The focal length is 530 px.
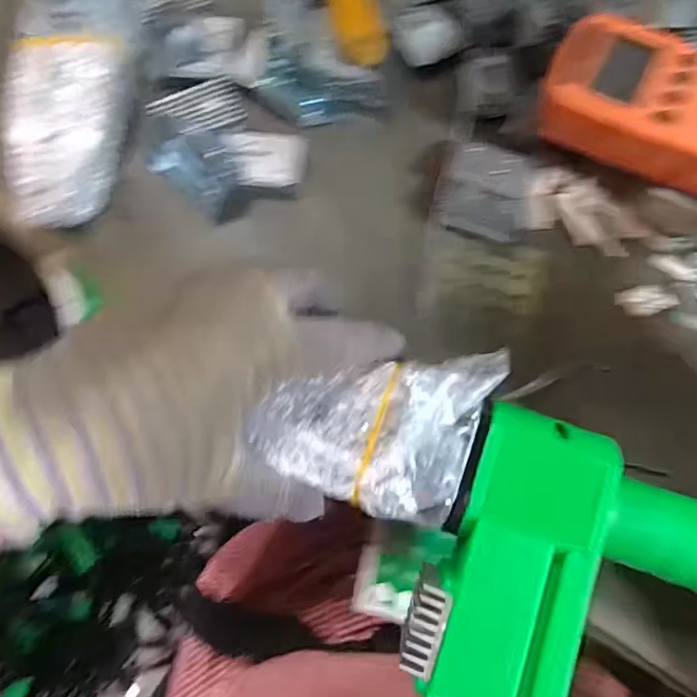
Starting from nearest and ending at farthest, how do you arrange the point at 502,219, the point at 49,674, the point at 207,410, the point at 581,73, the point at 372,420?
the point at 207,410
the point at 372,420
the point at 581,73
the point at 502,219
the point at 49,674

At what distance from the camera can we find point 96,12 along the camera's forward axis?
12.45 inches

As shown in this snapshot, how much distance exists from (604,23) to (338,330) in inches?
8.88

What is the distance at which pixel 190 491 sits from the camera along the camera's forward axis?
201 mm

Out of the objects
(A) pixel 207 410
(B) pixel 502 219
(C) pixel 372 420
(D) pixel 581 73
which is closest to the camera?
(A) pixel 207 410

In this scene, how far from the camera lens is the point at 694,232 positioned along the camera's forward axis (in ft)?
0.99

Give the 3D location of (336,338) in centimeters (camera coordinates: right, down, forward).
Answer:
(-0.5, -0.4, 21.4)

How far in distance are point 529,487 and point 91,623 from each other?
3.155ft

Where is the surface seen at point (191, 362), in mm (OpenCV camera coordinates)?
(-54, 4, 185)

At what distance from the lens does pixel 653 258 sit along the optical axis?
310 millimetres

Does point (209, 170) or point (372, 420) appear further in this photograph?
point (209, 170)

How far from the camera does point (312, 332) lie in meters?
0.21

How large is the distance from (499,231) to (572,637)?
208mm

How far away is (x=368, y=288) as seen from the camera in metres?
0.30

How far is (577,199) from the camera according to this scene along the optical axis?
317 millimetres

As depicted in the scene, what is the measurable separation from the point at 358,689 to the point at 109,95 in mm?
339

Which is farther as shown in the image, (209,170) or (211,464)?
(209,170)

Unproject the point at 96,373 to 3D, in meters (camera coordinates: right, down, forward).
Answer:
(-0.087, 0.008, 0.185)

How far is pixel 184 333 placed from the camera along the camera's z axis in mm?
190

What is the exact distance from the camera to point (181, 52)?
0.32m

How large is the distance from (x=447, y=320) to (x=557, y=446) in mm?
110

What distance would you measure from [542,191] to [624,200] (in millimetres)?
48

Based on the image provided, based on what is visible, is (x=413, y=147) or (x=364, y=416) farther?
(x=413, y=147)
